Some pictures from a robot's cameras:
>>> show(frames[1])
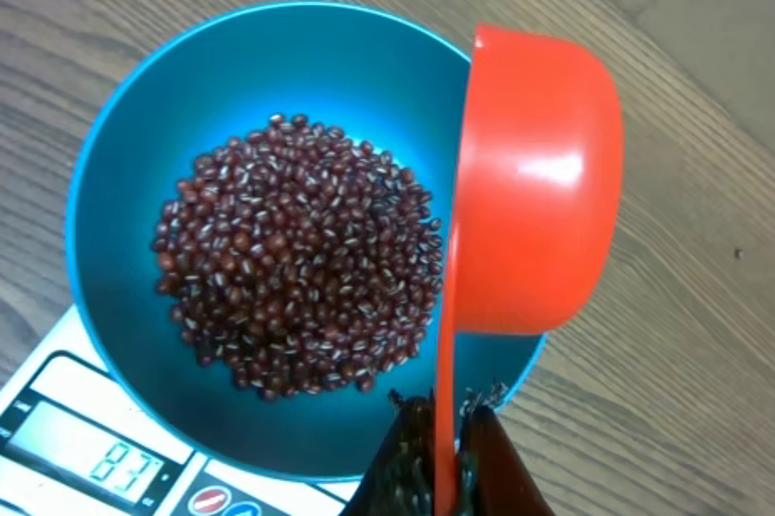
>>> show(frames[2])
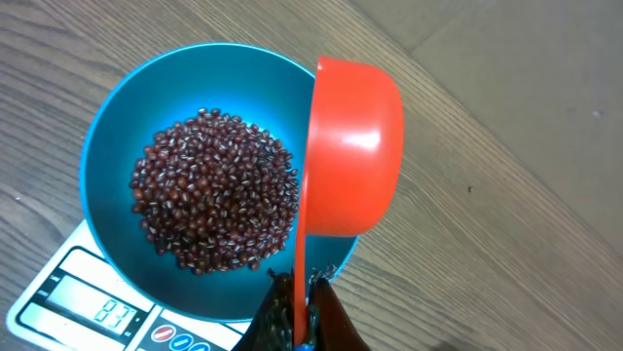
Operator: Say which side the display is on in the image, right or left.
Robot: Left
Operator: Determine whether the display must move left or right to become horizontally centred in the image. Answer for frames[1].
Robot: Right
